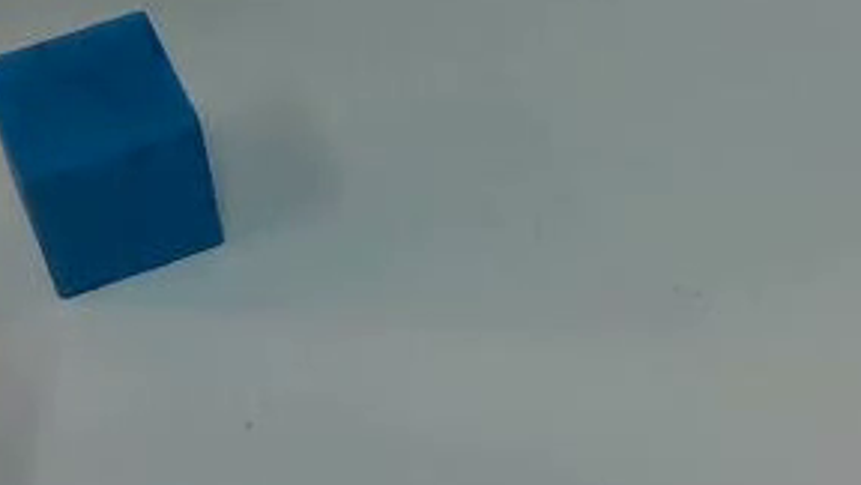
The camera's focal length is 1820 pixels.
The blue cube has a width of 1.9 inches.
